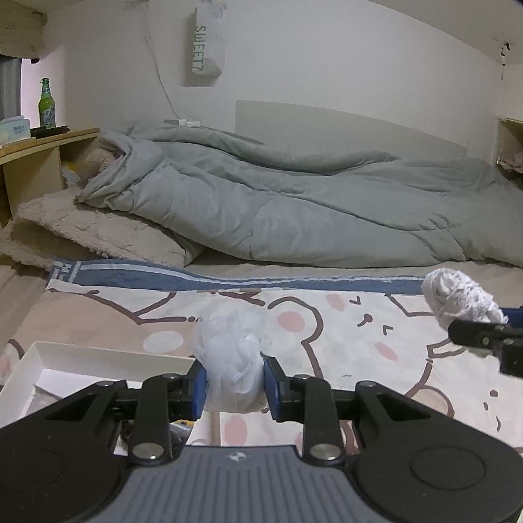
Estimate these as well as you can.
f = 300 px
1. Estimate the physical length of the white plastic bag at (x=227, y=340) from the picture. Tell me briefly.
Roughly 0.049 m at its longest.
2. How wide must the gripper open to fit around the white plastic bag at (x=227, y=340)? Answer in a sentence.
I'd say 0.029 m.
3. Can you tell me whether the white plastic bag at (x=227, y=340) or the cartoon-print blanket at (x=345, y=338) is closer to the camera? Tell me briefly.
the white plastic bag
